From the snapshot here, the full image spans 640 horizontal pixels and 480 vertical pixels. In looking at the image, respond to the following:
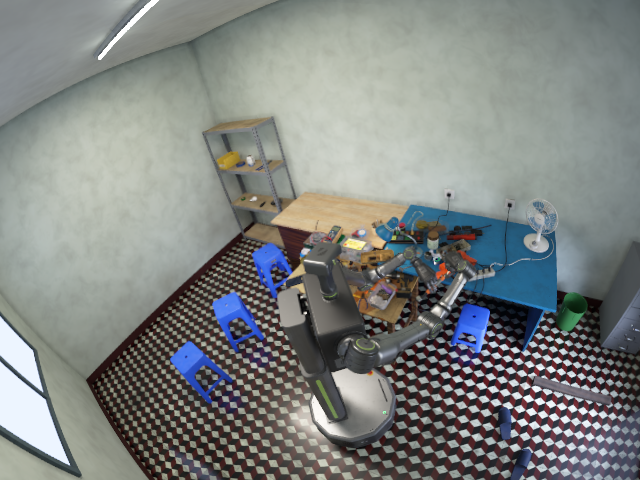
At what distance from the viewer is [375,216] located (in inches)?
103.52

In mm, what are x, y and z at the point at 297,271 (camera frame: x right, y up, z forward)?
(-178, -249, 2376)

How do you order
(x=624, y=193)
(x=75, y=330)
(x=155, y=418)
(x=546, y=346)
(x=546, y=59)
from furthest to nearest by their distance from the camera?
(x=75, y=330) > (x=155, y=418) > (x=546, y=346) > (x=624, y=193) > (x=546, y=59)

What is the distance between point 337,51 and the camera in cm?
208.9

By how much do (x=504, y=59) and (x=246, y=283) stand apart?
3263mm

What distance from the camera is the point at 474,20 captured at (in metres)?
1.411

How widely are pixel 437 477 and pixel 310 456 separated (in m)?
0.886

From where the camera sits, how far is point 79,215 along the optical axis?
7.420 feet

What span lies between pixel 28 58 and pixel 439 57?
241.4cm

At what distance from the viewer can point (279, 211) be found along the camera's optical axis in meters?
3.258

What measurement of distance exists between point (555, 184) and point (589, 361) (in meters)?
1.488

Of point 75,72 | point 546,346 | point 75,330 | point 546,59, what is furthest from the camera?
point 75,330

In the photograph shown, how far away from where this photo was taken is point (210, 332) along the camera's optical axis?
2880 millimetres

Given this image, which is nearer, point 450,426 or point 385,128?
point 450,426

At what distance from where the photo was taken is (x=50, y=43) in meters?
0.764

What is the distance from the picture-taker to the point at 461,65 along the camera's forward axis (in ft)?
5.467

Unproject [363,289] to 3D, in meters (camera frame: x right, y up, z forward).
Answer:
(0.261, -0.296, 1.785)

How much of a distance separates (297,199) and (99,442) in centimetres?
293.3

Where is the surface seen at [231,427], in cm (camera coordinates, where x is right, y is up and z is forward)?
(-70.2, -148.8, 201.4)

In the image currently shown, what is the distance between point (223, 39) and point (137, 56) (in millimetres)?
914

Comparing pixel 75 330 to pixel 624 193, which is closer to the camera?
pixel 624 193

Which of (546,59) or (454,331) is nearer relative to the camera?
(546,59)

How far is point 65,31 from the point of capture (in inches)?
29.69
